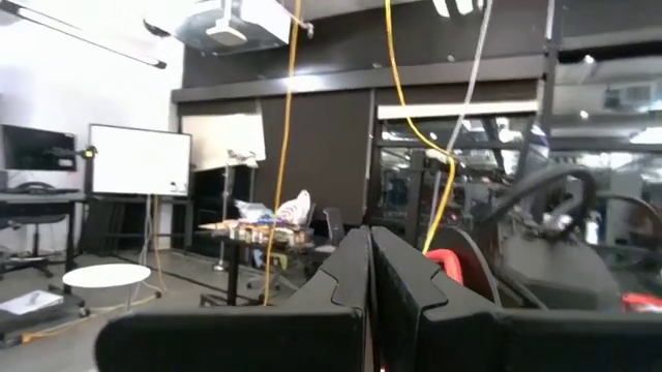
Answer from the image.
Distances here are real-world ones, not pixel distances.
what is distance between the spot at pixel column 236, row 51 and the spot at pixel column 162, row 93
1.49 metres

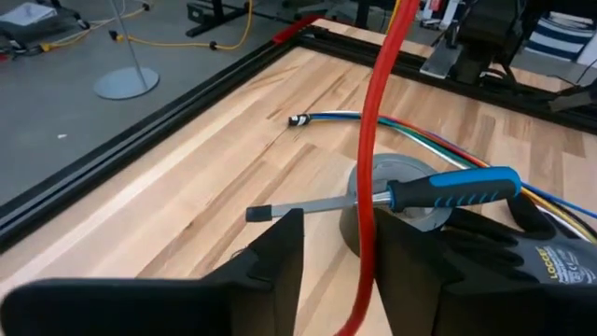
what is distance between the spot at pixel column 176, row 22 and the spot at pixel column 272, row 208
3.38 metres

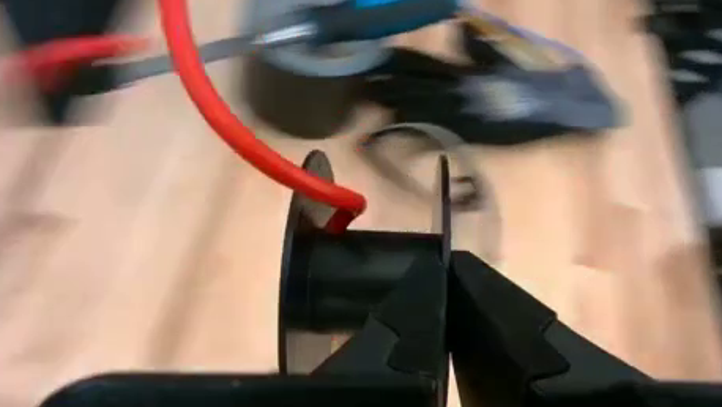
what is distance between the spot at pixel column 372, row 147 and the spot at pixel column 246, row 67
0.11 metres

